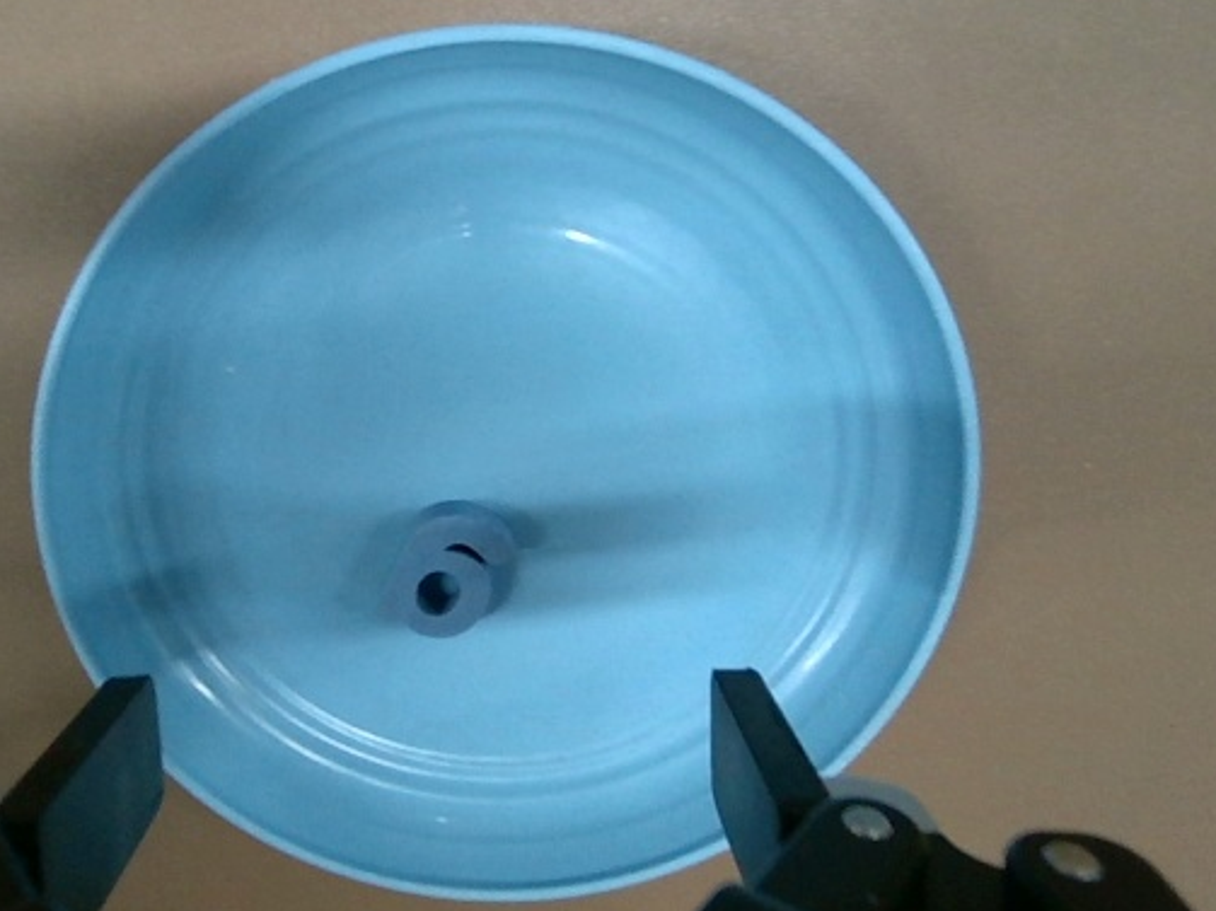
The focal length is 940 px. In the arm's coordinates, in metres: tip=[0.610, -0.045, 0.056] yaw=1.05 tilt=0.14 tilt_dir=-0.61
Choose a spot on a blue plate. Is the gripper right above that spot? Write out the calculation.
Blue plate: pixel (545, 279)
Where the gripper would land: (450, 553)
Gap right in the picture ≈ 0.021 m
Gap up in the picture ≈ 0.062 m
Picture right, in the arm's axes = (cos(yaw), sin(yaw)) = (cos(1.05), sin(1.05)) = (0.498, 0.867)
Picture up, in the arm's axes = (-sin(yaw), cos(yaw)) = (-0.867, 0.498)
Move = gap right × picture right + gap up × picture up = 0.021 × (0.498, 0.867) + 0.062 × (-0.867, 0.498) = (-0.043, 0.049) m
Goal = tip + move = (0.610, -0.045) + (-0.043, 0.049) = (0.567, 0.004) m
Distance to move = √((-0.043)² + 0.049²) = 0.065 m
Lined up (within 0.02 m)? 0.065 ≥ 0.02, so no
